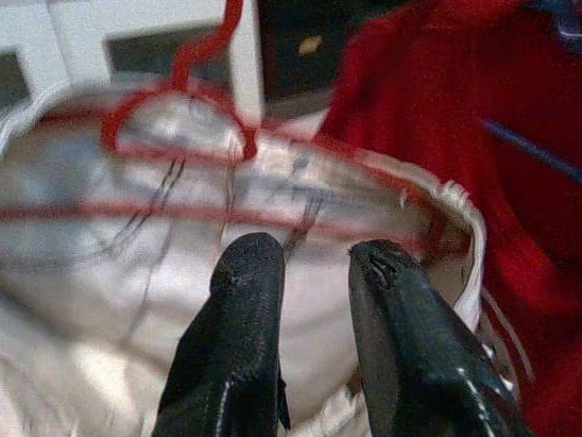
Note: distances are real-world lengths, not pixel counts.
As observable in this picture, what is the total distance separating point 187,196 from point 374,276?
0.496 ft

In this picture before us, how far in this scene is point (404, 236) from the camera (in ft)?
0.772

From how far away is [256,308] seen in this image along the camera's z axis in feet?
0.229

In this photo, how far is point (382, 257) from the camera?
0.275 feet

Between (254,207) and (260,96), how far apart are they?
0.702 m

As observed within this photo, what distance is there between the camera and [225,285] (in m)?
0.074

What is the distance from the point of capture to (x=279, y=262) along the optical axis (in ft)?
0.279

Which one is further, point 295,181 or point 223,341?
point 295,181

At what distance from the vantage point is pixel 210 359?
62 millimetres

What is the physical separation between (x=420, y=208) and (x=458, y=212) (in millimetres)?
18

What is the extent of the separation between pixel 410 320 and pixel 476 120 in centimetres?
28.2

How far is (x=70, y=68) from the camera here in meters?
0.696

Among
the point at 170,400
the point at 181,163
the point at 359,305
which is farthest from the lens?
the point at 181,163

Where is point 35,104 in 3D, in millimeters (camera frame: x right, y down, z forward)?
(-99, -44, 164)

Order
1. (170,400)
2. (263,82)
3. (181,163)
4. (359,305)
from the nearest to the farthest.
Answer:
(170,400) < (359,305) < (181,163) < (263,82)

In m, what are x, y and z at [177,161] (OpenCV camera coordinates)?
(-0.054, -0.027, 0.204)

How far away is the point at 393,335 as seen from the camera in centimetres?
6.8

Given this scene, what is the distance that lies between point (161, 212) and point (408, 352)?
17.4 centimetres

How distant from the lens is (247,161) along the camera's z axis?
0.209 m

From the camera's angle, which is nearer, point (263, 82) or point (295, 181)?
point (295, 181)

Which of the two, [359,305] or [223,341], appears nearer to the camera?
[223,341]

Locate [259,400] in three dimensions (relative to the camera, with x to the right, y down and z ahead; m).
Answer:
(-0.004, 0.026, 0.061)
